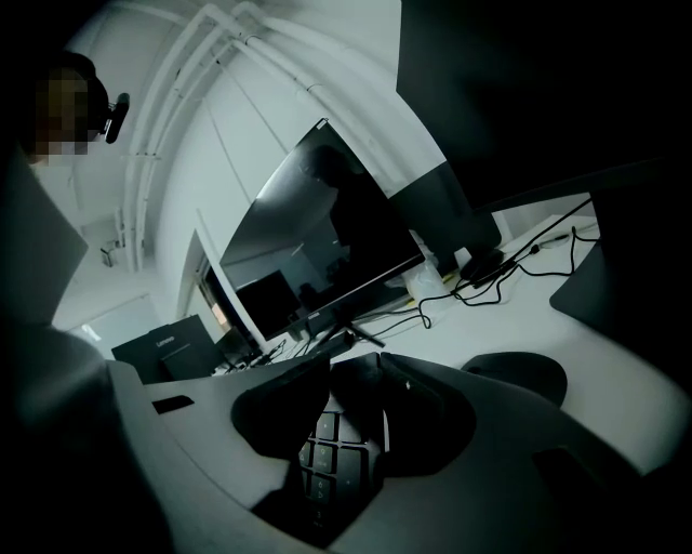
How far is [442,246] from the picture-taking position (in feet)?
1.183

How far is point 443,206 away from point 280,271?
1.450 ft

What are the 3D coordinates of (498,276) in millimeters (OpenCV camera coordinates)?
(276, 2, 246)

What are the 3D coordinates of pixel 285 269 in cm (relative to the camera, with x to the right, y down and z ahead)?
(-17.7, -1.4, 41.2)

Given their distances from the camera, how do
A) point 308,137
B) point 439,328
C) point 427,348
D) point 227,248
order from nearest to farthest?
1. point 427,348
2. point 439,328
3. point 308,137
4. point 227,248

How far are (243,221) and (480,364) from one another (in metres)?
0.596

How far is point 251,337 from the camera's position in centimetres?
92.5

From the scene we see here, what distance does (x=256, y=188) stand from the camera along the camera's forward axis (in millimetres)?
655

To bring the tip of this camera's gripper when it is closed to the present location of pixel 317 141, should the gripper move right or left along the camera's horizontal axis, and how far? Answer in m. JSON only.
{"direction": "left", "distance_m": 0.067}

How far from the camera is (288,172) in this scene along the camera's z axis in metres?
0.324

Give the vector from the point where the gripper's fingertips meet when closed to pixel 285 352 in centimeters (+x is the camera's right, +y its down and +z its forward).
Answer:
(-29.4, 29.4, 55.7)

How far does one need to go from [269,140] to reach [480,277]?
36.73 inches

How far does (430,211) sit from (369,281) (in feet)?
0.720

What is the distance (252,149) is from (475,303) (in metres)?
1.036

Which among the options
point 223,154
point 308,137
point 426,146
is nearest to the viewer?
point 308,137

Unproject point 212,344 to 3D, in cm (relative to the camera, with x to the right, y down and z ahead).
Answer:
(-82.1, 40.6, 73.4)

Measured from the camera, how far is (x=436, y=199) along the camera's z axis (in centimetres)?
33.2

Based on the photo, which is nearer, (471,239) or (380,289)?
(471,239)

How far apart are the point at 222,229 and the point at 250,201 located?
323mm

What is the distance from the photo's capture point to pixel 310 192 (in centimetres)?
32.0

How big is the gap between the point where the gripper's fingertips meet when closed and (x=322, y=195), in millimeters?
306

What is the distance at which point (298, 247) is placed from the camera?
37.4 centimetres

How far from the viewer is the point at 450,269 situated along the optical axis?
372 millimetres

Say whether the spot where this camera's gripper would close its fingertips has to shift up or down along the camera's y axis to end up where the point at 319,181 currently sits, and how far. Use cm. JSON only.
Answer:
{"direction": "up", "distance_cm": 24.8}

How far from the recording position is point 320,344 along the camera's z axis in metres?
0.474

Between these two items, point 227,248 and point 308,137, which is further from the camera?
point 227,248

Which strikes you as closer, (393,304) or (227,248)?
(393,304)
